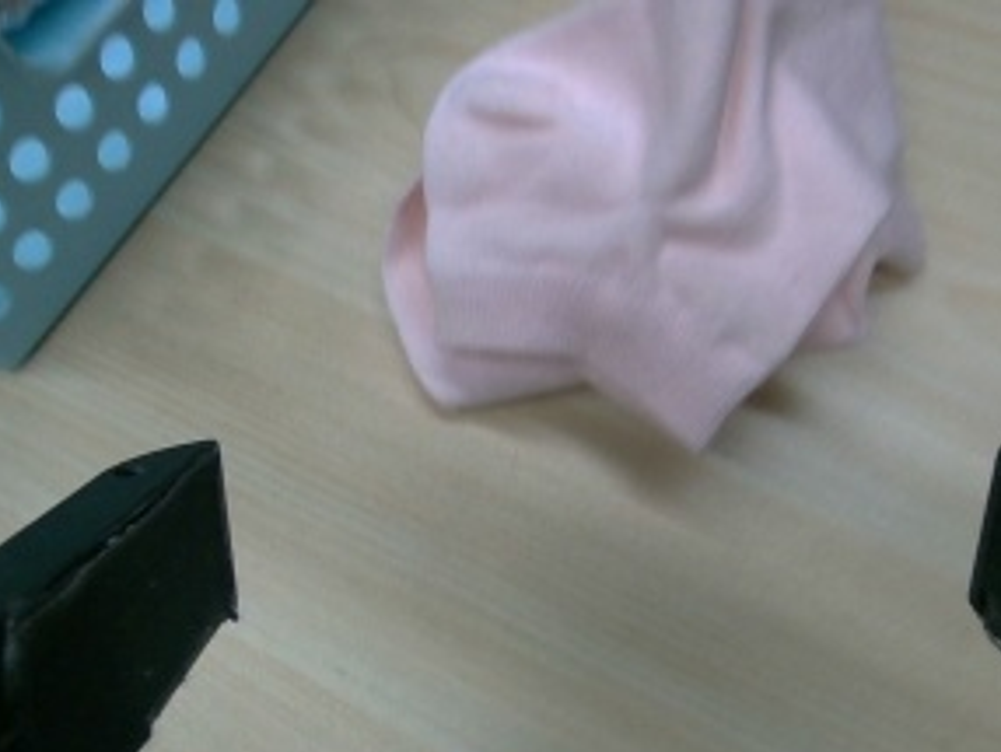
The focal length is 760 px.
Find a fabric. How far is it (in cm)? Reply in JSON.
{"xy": [652, 218], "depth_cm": 14.6}
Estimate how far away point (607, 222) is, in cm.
14.9
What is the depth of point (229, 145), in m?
0.20
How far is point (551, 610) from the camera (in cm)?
16.5
